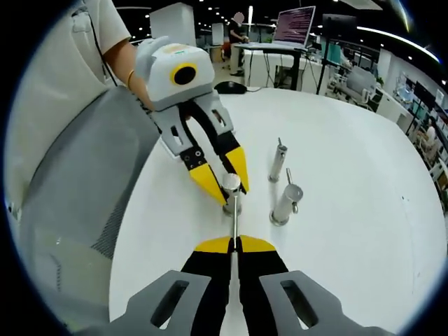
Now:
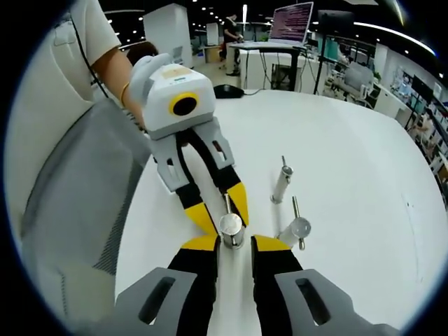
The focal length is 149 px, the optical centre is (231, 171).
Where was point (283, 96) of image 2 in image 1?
[284, 95]
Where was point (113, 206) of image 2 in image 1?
[118, 185]
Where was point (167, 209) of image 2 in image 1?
[171, 187]
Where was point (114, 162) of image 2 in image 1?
[122, 145]
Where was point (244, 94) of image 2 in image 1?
[247, 90]
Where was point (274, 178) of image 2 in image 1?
[272, 162]
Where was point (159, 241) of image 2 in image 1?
[161, 216]
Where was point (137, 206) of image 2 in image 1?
[142, 185]
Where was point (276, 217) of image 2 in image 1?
[273, 194]
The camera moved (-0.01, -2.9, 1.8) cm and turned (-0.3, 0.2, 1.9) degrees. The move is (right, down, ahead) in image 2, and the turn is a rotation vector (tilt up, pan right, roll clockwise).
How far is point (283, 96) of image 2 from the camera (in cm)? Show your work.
Same point in image 1: (284, 95)
Lens distortion: too large to triangulate
Estimated depth ≈ 41.8 cm
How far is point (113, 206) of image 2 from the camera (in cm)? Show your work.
Same point in image 1: (118, 185)
Lens distortion: too large to triangulate
Estimated depth ≈ 19.5 cm
